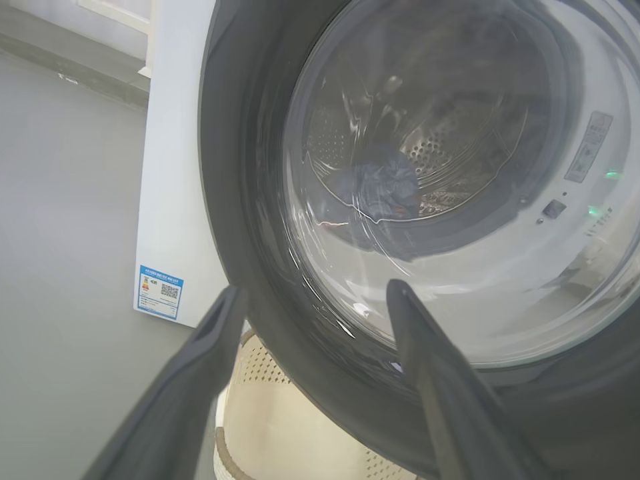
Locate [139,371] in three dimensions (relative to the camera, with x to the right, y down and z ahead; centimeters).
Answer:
(-28.6, 20.8, 50.5)

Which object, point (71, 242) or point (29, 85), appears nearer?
point (71, 242)

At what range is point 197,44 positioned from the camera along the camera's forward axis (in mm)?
327

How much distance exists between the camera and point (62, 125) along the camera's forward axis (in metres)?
0.92

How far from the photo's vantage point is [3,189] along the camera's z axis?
67.8 cm

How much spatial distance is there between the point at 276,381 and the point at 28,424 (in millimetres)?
349

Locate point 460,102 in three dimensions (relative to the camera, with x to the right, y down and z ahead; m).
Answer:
(0.164, -0.161, 0.381)

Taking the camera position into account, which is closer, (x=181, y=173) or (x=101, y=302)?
(x=181, y=173)

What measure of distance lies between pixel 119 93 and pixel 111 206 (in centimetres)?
53.2

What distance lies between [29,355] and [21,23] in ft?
3.79

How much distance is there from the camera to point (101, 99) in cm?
112.0

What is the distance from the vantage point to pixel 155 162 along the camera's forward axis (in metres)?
0.40

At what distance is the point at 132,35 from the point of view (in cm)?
105.3

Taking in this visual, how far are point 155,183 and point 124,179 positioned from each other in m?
0.54

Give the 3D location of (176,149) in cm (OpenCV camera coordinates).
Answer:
(-16.8, -10.6, 38.8)

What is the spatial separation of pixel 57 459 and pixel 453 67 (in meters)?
0.66

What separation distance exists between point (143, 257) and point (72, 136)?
66.7cm

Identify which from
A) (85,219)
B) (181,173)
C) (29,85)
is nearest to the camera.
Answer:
(181,173)

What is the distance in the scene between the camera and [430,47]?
333 millimetres

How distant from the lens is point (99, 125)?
991 mm

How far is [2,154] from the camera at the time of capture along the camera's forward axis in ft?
2.45

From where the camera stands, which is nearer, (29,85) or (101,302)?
(101,302)

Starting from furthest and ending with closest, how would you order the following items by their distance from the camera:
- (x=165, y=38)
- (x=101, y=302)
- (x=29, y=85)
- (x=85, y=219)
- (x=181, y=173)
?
1. (x=29, y=85)
2. (x=85, y=219)
3. (x=101, y=302)
4. (x=181, y=173)
5. (x=165, y=38)
